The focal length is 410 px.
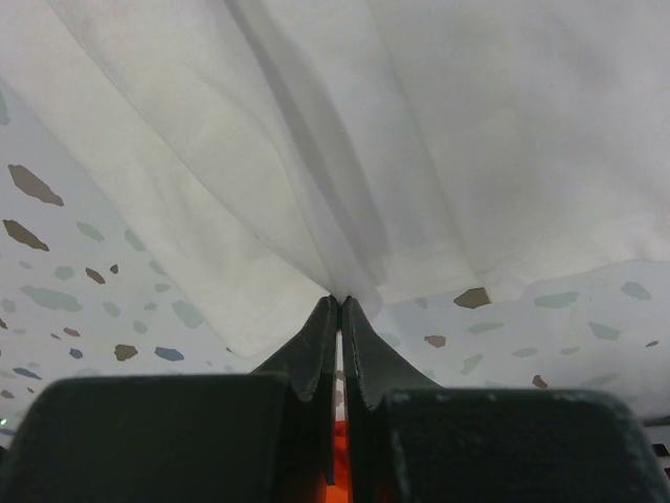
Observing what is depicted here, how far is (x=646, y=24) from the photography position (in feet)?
0.352

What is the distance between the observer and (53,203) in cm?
16.2

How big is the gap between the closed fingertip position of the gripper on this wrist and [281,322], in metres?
0.052

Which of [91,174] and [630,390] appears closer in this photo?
[91,174]

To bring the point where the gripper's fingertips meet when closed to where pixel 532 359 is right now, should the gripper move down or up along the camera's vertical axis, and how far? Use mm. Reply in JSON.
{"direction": "down", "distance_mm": 33}

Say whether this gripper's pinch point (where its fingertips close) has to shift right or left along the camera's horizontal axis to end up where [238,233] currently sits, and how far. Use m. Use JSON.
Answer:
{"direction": "left", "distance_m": 0.040}

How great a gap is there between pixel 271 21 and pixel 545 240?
119 millimetres

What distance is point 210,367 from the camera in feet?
0.754

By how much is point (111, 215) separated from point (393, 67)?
0.402 ft

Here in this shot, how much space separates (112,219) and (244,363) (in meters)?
0.101

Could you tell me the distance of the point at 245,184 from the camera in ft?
0.476

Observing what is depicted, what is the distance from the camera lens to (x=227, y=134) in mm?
135

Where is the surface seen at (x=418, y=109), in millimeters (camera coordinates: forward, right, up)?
(127, 23, 46)

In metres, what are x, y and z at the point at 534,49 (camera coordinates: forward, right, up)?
(0.113, 0.053, 0.058)

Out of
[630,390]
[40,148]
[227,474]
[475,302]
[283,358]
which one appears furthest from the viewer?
[630,390]

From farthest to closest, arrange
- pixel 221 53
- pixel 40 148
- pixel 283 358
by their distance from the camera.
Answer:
1. pixel 40 148
2. pixel 221 53
3. pixel 283 358

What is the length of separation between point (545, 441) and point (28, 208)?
199 millimetres

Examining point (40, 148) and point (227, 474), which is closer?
point (227, 474)

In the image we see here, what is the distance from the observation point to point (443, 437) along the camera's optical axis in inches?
1.21

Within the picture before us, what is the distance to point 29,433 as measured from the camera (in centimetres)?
3.1

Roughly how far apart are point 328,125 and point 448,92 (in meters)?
0.038

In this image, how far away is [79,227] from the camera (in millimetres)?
170

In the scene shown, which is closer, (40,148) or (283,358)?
(283,358)

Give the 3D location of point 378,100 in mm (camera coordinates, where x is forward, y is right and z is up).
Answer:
(126, 11, 48)

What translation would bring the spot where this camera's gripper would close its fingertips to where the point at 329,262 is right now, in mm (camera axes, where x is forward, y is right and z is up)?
(7, -4, 16)

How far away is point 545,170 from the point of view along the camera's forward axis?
0.136 m

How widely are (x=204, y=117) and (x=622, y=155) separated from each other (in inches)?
5.30
